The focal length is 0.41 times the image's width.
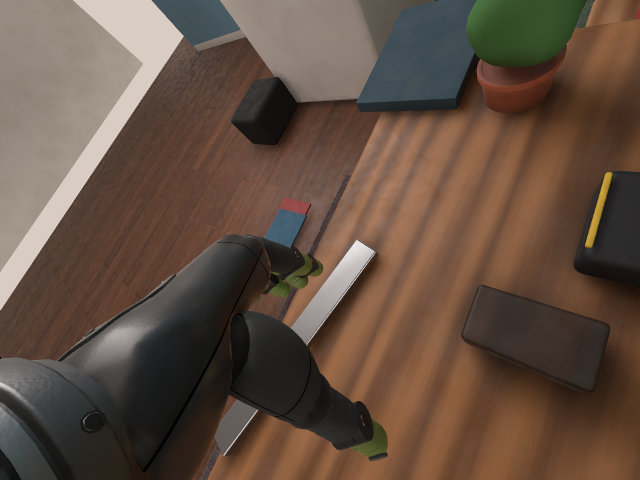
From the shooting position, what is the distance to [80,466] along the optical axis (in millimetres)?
46

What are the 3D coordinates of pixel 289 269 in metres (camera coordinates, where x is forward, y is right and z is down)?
(0.175, -0.019, 0.019)

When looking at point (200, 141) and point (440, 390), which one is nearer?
point (440, 390)

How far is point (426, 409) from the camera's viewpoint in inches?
12.01

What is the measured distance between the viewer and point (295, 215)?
158.0 cm

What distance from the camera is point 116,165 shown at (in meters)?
3.473

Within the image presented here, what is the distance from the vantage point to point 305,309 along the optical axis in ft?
1.350

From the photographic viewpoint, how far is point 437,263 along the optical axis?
360mm

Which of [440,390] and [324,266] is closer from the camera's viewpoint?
[440,390]

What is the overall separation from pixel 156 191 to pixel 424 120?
9.162ft

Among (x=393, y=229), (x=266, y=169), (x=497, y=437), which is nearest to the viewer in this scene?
(x=497, y=437)

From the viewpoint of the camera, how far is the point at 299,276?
8.05 inches

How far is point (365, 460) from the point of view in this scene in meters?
0.314

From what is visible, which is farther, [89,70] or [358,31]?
[89,70]

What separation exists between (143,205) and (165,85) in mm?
2140

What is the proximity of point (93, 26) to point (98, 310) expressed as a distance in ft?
15.316

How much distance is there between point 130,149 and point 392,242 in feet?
13.416

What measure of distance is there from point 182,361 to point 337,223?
0.402 metres

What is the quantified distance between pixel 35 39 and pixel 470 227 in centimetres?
612.1

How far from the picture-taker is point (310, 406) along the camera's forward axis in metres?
0.106

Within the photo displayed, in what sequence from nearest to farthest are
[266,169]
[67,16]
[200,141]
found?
[266,169] → [200,141] → [67,16]

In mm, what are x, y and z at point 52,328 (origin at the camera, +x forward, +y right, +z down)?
(2577, -2500, 827)

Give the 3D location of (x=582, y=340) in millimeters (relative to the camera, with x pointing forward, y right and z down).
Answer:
(230, 219, 84)
